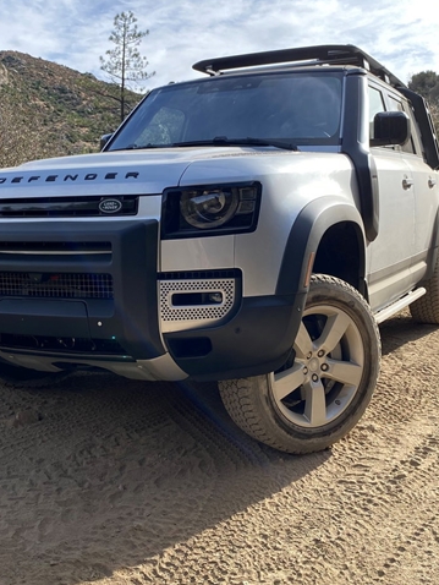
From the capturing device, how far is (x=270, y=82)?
416cm

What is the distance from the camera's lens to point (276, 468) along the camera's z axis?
310 cm

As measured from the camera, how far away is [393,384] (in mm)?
4292

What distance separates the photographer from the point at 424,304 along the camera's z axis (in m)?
5.70

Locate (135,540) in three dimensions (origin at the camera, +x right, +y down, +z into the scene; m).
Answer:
(-0.33, 0.96, 2.55)

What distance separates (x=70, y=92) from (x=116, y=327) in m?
40.5

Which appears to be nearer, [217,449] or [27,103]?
[217,449]

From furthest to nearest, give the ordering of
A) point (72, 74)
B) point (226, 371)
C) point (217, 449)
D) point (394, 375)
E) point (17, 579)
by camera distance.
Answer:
point (72, 74) > point (394, 375) > point (217, 449) > point (226, 371) > point (17, 579)

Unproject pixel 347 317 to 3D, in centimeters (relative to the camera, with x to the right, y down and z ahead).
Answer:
(64, 12, 324)

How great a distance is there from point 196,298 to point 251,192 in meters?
0.50

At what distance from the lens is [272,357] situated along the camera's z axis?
9.04 feet

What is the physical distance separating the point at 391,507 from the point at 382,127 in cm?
229

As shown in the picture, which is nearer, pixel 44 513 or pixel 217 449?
pixel 44 513

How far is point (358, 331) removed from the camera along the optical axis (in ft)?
10.9

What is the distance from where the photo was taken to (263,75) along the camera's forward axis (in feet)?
13.8

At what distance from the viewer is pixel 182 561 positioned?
2.43 metres

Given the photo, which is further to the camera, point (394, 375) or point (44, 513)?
point (394, 375)

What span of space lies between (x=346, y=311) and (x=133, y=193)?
48.9 inches

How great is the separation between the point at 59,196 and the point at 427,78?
61.2 m

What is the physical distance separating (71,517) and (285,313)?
123 cm

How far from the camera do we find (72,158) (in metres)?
3.40

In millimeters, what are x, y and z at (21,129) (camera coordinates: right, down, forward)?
(-2442, -2016, 7870)

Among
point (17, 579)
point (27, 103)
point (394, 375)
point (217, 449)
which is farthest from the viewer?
point (27, 103)
